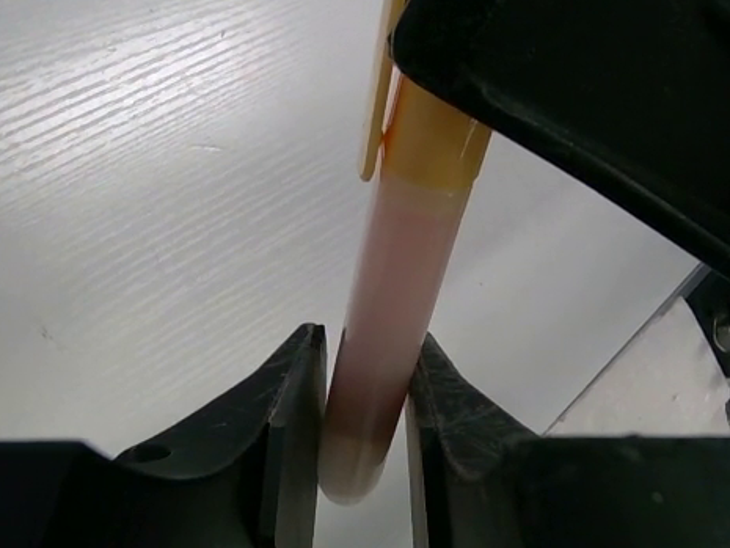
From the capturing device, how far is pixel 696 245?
0.242 feet

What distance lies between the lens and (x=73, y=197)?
9.95 inches

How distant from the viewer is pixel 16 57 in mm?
250

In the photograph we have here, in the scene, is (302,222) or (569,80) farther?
(302,222)

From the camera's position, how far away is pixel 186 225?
0.894 feet

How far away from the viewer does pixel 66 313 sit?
24.6 cm

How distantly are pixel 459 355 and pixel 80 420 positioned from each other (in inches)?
7.25

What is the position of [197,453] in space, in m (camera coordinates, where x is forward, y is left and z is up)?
(0.075, 0.020, -0.022)

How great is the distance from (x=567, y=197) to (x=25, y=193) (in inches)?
11.70

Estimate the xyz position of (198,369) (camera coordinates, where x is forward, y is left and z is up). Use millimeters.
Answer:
(267, 71, -41)

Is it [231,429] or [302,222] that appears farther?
[302,222]

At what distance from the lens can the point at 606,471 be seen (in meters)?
0.03

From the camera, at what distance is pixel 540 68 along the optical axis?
2.74 inches

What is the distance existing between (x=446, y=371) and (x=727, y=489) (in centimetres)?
7.9

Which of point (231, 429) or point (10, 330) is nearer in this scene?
point (231, 429)

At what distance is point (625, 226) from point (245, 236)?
0.26 metres

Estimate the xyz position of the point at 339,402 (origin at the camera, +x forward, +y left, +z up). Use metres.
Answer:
(0.119, 0.005, -0.025)

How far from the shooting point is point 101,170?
259 millimetres

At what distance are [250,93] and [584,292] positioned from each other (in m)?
0.23

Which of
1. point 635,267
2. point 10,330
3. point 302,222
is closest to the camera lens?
point 10,330

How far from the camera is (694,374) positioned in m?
0.42

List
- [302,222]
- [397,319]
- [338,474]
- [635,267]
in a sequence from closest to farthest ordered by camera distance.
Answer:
[397,319]
[338,474]
[302,222]
[635,267]

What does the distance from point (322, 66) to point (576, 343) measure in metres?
0.22
